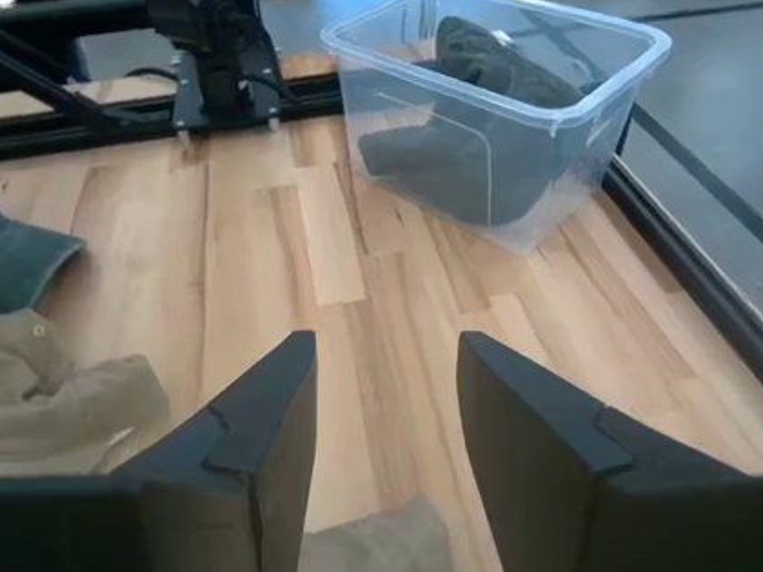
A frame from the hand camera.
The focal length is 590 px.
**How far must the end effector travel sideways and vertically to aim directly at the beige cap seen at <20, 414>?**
Left: 20.5 centimeters / down: 16.1 centimeters

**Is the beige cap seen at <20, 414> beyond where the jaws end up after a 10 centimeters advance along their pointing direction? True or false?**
True

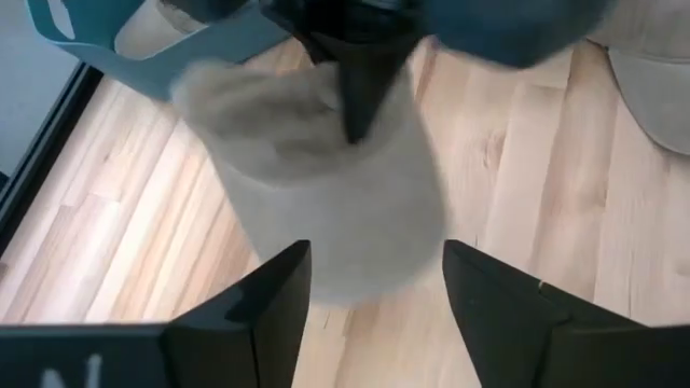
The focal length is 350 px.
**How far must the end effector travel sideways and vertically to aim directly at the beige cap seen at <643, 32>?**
Right: 25.2 centimeters / up: 8.9 centimeters

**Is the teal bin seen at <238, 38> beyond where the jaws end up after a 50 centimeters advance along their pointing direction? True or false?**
False

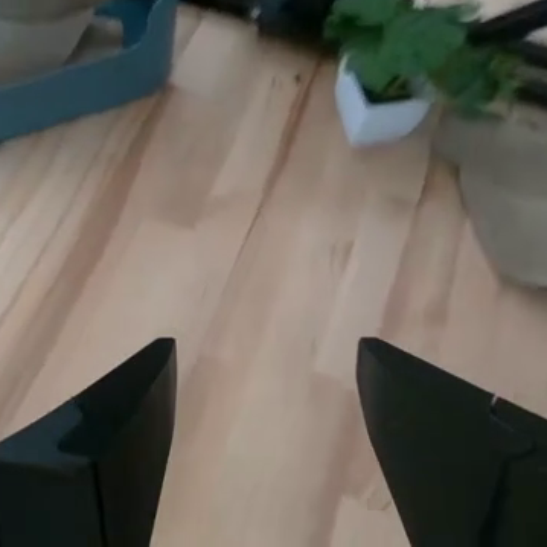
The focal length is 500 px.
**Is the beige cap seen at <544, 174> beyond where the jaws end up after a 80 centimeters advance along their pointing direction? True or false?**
False

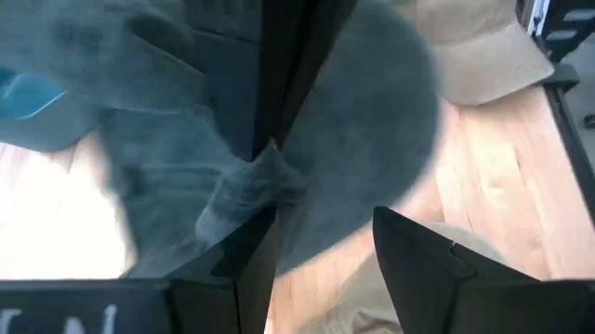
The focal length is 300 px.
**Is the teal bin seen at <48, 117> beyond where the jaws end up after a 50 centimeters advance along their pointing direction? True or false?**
False

